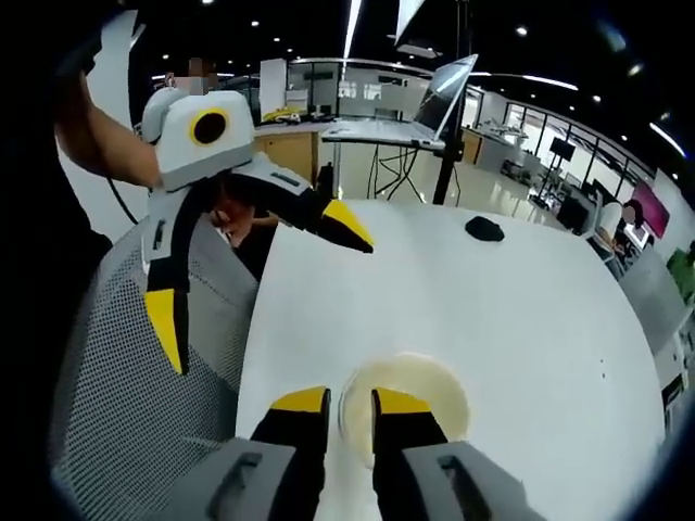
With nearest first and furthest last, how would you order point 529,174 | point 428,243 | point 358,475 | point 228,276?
point 358,475 → point 228,276 → point 428,243 → point 529,174

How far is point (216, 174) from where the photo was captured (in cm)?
14.6

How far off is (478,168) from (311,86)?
176.07 inches

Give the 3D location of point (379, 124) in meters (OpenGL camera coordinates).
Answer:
(0.097, 0.484, -0.585)

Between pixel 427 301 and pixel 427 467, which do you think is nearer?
pixel 427 467

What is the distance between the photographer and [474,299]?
0.31 m

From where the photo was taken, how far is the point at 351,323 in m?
0.27

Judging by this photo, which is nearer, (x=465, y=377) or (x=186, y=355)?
(x=186, y=355)

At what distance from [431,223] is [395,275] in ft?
0.64

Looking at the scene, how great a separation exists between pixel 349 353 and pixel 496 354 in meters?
0.20

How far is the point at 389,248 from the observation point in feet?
1.25

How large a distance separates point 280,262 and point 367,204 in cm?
24.9

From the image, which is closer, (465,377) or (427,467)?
(427,467)

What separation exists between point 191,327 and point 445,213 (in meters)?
0.54

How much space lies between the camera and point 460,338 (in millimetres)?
264

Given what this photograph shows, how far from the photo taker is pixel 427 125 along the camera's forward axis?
0.46 metres

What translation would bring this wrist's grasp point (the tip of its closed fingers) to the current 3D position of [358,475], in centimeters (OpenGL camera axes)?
(-0.2, -12.2, -2.5)

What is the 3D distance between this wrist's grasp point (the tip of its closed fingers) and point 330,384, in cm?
10.8

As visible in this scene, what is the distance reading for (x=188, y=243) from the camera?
5.58 inches

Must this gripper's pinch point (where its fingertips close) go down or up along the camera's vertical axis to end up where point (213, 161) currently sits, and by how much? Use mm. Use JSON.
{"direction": "up", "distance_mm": 143}

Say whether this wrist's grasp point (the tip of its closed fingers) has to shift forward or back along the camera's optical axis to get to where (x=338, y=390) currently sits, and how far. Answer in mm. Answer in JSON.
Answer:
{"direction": "forward", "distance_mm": 88}

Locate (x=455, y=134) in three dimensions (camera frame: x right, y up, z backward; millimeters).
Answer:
(293, 402, -482)

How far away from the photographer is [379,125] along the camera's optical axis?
1.846 feet

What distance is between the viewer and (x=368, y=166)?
9.539 feet

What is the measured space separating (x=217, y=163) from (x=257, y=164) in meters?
0.04

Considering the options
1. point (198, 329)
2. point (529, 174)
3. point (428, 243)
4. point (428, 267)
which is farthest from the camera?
point (529, 174)

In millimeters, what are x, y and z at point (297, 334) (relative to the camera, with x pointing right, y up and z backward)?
(-59, -63, -257)
